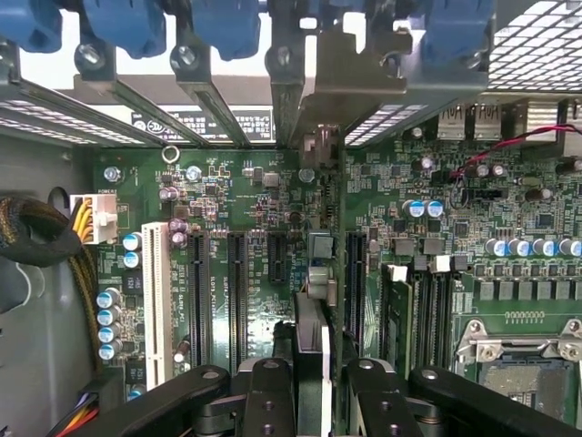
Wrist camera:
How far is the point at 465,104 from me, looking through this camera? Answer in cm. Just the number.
16.6

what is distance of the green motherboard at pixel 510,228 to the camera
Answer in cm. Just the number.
19.1

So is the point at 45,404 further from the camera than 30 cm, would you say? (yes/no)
No.

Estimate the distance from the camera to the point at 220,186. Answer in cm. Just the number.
18.5

